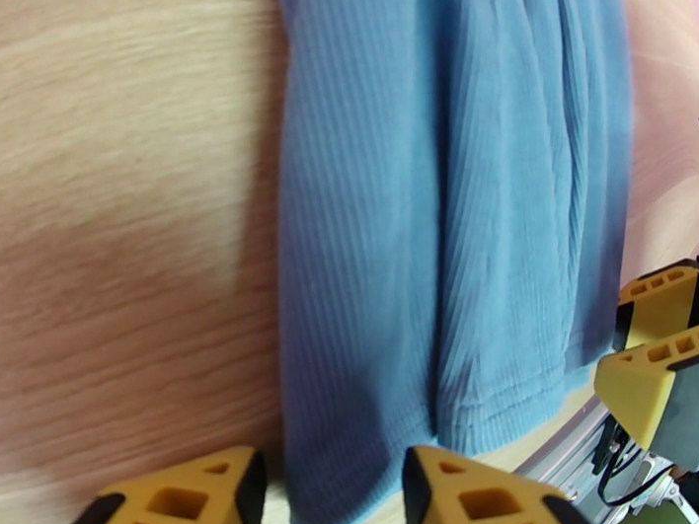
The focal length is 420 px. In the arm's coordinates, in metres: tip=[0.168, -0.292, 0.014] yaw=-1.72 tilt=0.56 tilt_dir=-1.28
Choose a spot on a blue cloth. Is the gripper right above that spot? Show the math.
Blue cloth: at (457, 117)
Going straight down, the gripper lands at: (337, 462)
Gap right in the picture ≈ 0.028 m
Gap up in the picture ≈ 0.078 m
Picture right, in the arm's axes = (cos(yaw), sin(yaw)) = (cos(-1.72), sin(-1.72)) = (-0.149, -0.989)
Picture up, in the arm's axes = (-sin(yaw), cos(yaw)) = (0.989, -0.149)
Move = gap right · picture right + gap up · picture up = 0.028 · (-0.149, -0.989) + 0.078 · (0.989, -0.149) = (0.073, -0.039) m
New position = tip + move = (0.168, -0.292) + (0.073, -0.039) = (0.241, -0.331) m
Length of the move = √(0.073² + (-0.039)²) = 0.083 m
Lined up (within 0.02 m)? 0.083 ≥ 0.02, so no
